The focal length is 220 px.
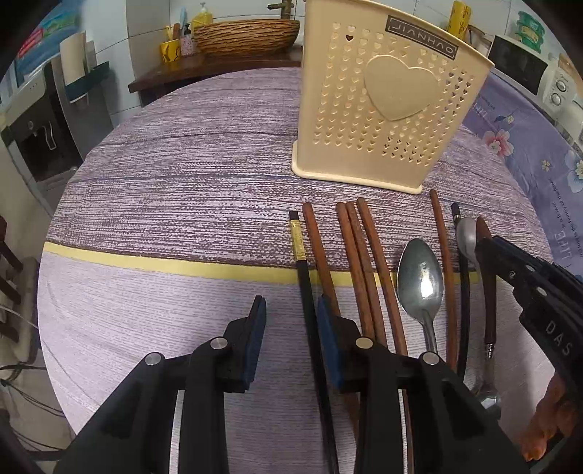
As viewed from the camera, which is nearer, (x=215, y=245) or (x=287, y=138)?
(x=215, y=245)

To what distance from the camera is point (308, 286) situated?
0.135 metres

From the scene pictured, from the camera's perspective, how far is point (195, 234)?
0.498 feet

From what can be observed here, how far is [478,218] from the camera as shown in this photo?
12.6 cm

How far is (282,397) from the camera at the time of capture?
0.331 feet

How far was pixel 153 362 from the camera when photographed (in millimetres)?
60

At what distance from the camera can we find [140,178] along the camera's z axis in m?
0.181

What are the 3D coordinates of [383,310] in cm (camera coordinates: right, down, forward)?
(5.9, 4.2, 13.2)

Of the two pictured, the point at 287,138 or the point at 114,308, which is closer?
the point at 114,308

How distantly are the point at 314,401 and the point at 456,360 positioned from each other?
103 mm

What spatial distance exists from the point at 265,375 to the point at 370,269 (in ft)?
0.306

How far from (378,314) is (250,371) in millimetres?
89

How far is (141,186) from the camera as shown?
17.5cm

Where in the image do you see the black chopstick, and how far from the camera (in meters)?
(308,292), 0.133 meters

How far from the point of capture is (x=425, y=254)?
13.2 centimetres

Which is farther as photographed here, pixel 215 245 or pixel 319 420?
pixel 215 245

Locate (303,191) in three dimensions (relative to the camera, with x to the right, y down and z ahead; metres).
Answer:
(0.010, -0.044, 0.182)

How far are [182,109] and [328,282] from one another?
32.3 centimetres
